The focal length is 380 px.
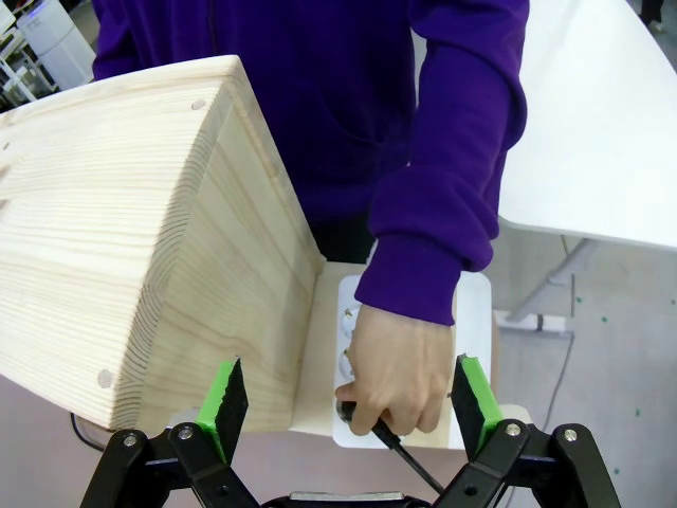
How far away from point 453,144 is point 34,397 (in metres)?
0.72

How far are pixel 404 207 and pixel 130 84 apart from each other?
0.21 m

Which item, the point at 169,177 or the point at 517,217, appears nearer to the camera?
the point at 169,177

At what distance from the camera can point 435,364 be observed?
28.7 cm

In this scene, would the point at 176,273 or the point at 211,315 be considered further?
the point at 211,315

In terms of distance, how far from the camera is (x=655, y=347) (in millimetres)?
1154

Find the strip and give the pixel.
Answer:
(348, 350)

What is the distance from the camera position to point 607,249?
4.411ft

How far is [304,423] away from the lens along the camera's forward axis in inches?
15.09

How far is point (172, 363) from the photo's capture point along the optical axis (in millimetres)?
168

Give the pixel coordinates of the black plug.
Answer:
(348, 409)

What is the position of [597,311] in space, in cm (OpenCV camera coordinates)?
(101.1, 19.5, 125.5)

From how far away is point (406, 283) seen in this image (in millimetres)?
277

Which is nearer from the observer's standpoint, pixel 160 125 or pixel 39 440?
pixel 160 125

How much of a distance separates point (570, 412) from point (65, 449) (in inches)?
57.69

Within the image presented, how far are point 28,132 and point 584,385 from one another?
1.58 m

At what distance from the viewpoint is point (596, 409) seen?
111.4 centimetres

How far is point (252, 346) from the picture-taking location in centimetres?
26.9

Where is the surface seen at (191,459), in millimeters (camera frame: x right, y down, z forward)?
(-38, 51, 85)
